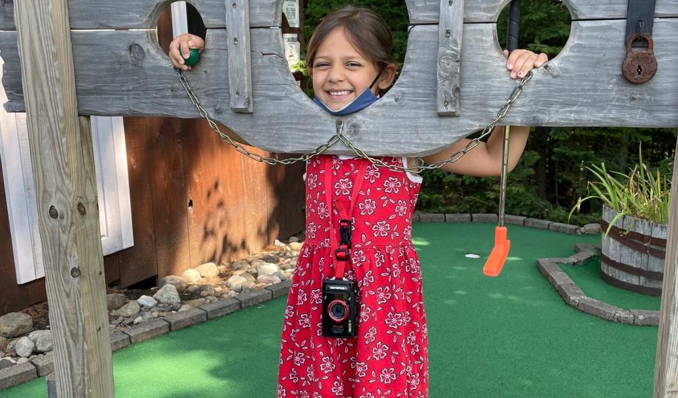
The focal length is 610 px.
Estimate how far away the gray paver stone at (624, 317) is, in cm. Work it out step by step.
Edges: (614, 316), (634, 316)
Real size ≈ 11.0 cm
Size in pixels = 634 - 614 = 20 px
Depth = focal length * real size / size in pixels = 610 * 11.0 / 20 = 335.5 cm
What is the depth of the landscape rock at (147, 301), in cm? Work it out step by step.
Edges: (137, 301), (157, 301)
Real size ≈ 12.4 cm
Size in pixels = 157 - 137 = 20 px
Depth = focal length * real size / size in pixels = 610 * 12.4 / 20 = 378.2 cm
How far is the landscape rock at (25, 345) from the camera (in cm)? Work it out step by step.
Edges: (24, 336), (24, 357)
Real size ≈ 10.7 cm
Size in pixels = 357 - 336 = 21 px
Depth = focal length * real size / size in pixels = 610 * 10.7 / 21 = 310.8 cm
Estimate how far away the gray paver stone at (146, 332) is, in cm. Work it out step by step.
Edges: (128, 336), (168, 323)
Real size ≈ 23.0 cm
Size in pixels = sqrt((168 - 128)^2 + (336 - 323)^2) = 42 px
Depth = focal length * real size / size in pixels = 610 * 23.0 / 42 = 334.0 cm
